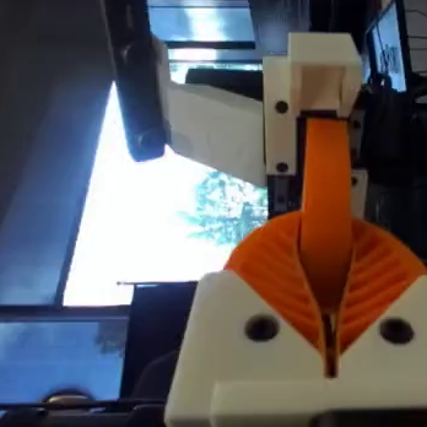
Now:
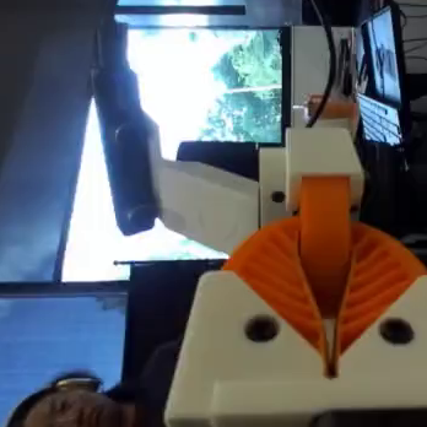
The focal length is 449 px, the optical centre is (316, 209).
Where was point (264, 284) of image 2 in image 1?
on the gripper
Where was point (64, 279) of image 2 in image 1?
[66, 302]
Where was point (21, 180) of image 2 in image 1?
[30, 204]
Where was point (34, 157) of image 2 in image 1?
[45, 182]
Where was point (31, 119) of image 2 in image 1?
[44, 146]
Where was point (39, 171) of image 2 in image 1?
[49, 195]
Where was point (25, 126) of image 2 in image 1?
[37, 153]
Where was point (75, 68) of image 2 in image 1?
[89, 98]
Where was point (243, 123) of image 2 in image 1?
hidden
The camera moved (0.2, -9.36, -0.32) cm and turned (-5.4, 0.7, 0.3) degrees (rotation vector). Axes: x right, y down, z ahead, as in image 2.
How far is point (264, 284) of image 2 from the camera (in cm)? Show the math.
Same point in image 1: it moves with the camera, so can't triangulate
Depth ≈ 13.1 cm
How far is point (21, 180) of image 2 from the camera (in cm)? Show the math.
Same point in image 1: (30, 204)
Lens distortion: small
Without the rotation = (30, 204) rotated by (5.4, -0.7, -0.3) degrees = (21, 163)
Disparity in y = 163 - 180 = -17 px
Pixels from centre = 163 - 209 = -46 px
Depth = (focal length × move down - pixels from centre × move ahead) / disparity = (449 × (-9.36) - (-46) × (-0.32)) / (-17) = (-4202.64 - 14.72) / (-17) = -4217.36 / (-17) = 248.1 cm
